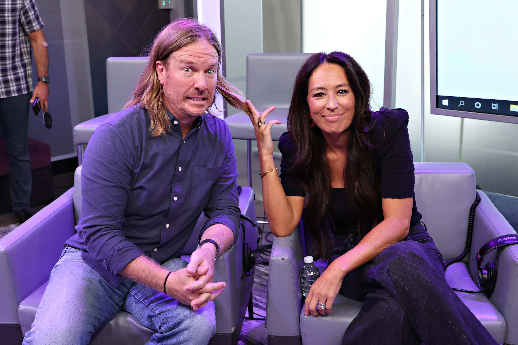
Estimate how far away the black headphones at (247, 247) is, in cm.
183.8
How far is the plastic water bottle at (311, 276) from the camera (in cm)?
170.7
